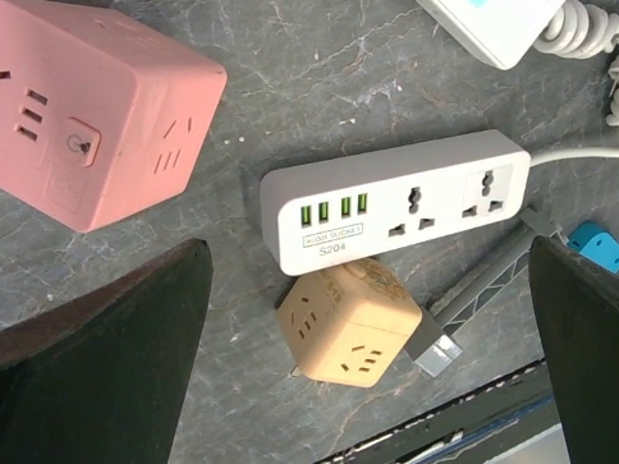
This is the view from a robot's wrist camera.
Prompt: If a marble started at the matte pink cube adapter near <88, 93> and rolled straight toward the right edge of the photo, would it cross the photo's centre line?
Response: Yes

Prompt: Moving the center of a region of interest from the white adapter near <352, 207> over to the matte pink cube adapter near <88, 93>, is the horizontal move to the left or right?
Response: Left

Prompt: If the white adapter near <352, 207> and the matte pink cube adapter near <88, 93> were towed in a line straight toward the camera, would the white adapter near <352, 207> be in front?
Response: No

